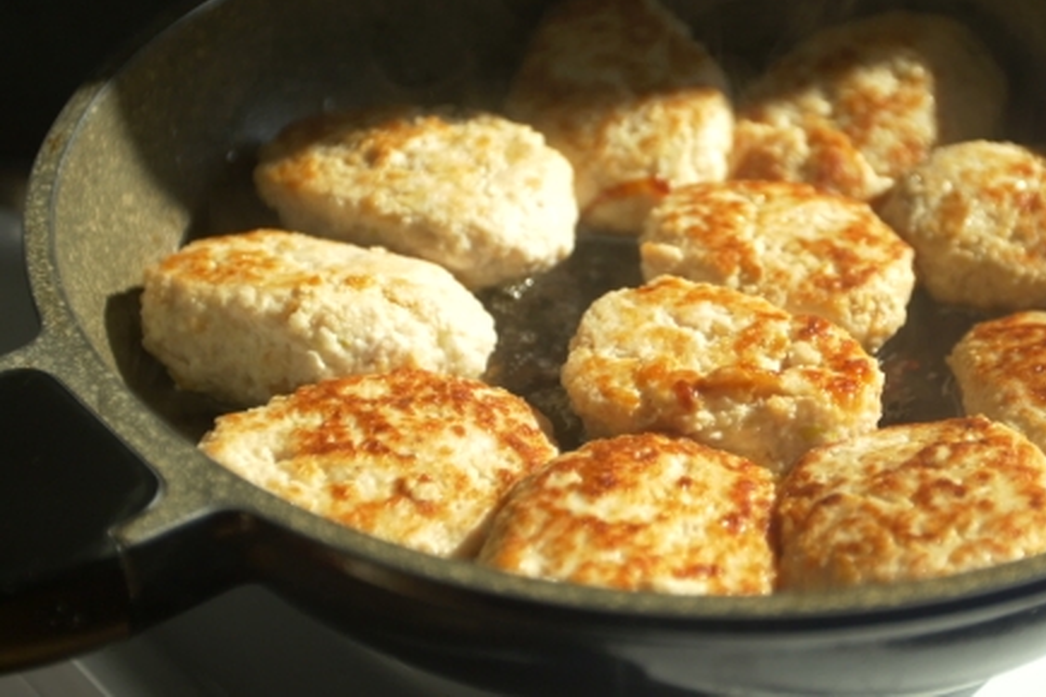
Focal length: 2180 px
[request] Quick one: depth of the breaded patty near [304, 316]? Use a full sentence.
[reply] Along the camera's viewing axis, the breaded patty near [304, 316] is 43.1 cm out.
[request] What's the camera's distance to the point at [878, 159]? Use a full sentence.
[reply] The distance from the camera to the point at [878, 159] is 49.7 cm.
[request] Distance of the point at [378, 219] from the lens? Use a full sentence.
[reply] Along the camera's viewing axis, the point at [378, 219] is 46.6 cm out.
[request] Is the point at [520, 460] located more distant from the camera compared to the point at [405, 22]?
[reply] No
